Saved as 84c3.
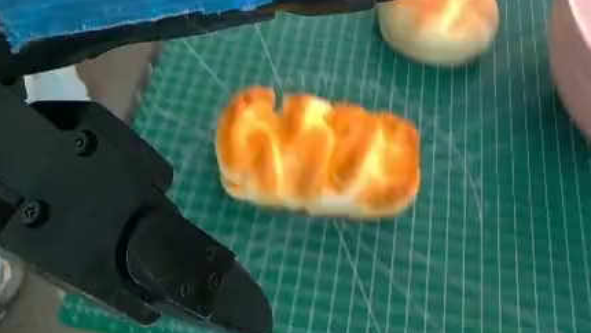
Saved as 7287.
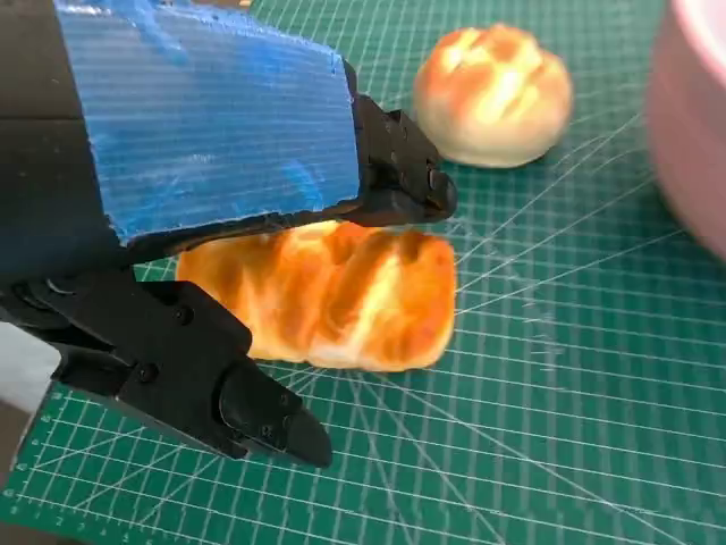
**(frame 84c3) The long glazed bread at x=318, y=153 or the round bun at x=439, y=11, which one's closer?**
the long glazed bread

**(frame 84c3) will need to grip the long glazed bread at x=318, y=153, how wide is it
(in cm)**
~6.1 cm

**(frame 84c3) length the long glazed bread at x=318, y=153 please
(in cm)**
~10.6 cm

